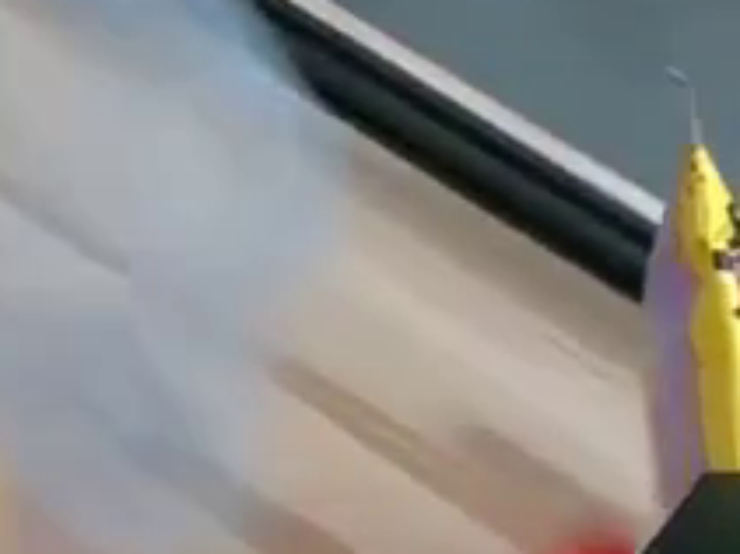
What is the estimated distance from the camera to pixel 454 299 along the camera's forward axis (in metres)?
0.387

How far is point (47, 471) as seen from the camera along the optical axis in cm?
35.3

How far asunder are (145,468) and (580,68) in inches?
55.13

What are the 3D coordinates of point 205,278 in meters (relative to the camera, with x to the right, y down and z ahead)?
(-0.050, 0.001, 0.393)

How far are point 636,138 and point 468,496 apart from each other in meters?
1.310

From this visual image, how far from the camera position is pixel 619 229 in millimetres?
385

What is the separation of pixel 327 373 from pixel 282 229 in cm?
5.8

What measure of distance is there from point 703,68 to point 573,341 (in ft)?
4.581

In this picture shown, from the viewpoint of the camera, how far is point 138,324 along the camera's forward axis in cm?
38.3

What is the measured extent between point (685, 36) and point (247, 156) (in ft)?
4.647

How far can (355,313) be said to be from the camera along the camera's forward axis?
384mm

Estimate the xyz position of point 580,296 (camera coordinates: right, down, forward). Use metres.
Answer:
(0.073, 0.006, 0.388)

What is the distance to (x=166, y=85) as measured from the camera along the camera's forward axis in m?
0.440

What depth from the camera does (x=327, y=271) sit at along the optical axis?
394mm

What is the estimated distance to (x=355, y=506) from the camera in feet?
1.136

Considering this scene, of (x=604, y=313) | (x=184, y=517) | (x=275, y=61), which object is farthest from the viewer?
(x=275, y=61)

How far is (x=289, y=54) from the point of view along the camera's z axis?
439mm

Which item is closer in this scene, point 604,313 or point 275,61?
point 604,313

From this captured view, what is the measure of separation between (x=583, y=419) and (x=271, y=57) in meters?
0.181

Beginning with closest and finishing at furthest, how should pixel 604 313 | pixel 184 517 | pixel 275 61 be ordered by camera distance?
pixel 184 517 < pixel 604 313 < pixel 275 61

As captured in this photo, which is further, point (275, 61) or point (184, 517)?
point (275, 61)

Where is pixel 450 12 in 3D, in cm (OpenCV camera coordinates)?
(12.5, -39.0, 171.5)

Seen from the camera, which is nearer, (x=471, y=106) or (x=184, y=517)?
(x=184, y=517)
